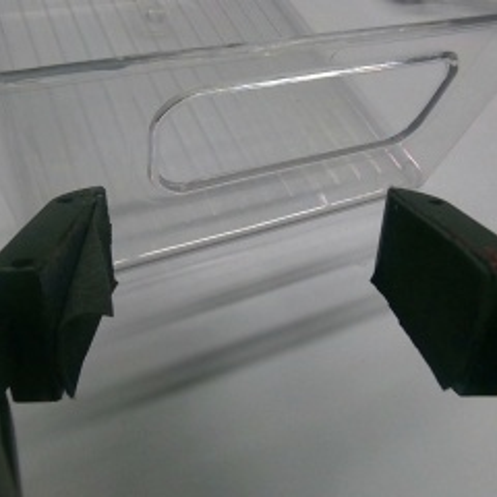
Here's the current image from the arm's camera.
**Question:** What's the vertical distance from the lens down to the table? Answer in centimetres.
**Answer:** 13.6 cm

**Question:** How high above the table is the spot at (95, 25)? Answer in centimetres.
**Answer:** 0.0 cm

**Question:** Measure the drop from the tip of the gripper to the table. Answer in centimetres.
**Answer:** 4.7 cm

